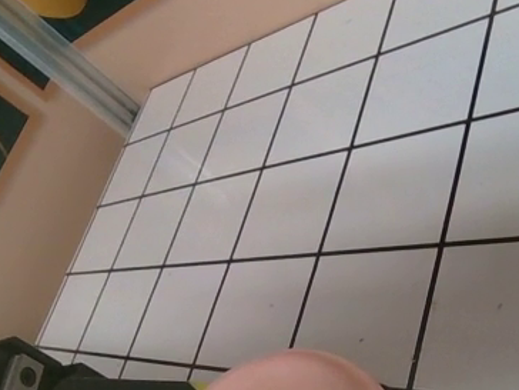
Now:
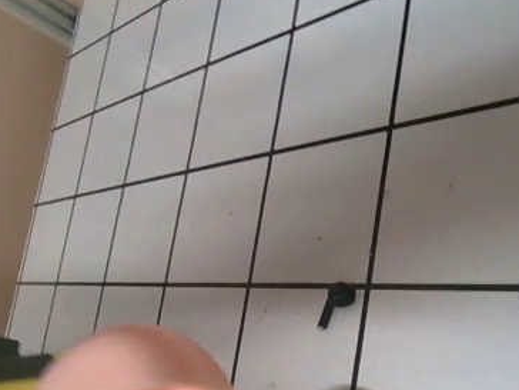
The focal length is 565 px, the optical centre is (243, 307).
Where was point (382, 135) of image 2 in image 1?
[433, 250]
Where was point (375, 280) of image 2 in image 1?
[416, 387]
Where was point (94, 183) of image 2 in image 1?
[133, 261]
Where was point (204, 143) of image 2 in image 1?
[251, 237]
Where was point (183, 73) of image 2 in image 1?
[237, 172]
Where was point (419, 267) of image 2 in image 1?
[464, 380]
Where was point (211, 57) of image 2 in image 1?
[267, 162]
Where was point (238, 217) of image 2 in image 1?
[278, 310]
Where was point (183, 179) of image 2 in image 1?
[225, 267]
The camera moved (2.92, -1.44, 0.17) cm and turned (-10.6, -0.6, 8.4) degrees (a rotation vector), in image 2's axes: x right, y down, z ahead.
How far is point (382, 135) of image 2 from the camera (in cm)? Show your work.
Match in image 1: (433, 250)
Lens distortion: small
Without the rotation = (433, 250) rotated by (10.6, 0.6, -8.4) degrees = (429, 112)
Disparity in x = 429 - 382 = 47 px
Pixels from centre = 429 - 243 = 186 px
Depth = (focal length × move right - pixels from centre × move ahead) / disparity = (565 × 2.92 - 186 × 0.17) / 47 = (1649.8 - 31.62) / 47 = 1618.18 / 47 = 34.4 cm
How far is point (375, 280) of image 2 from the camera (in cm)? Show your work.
Match in image 1: (416, 387)
Lens distortion: small
Without the rotation = (416, 387) rotated by (10.6, 0.6, -8.4) degrees = (424, 256)
Disparity in x = 424 - 375 = 49 px
Pixels from centre = 424 - 243 = 181 px
Depth = (focal length × move right - pixels from centre × move ahead) / disparity = (565 × 2.92 - 181 × 0.17) / 49 = (1649.8 - 30.77) / 49 = 1619.03 / 49 = 33.0 cm
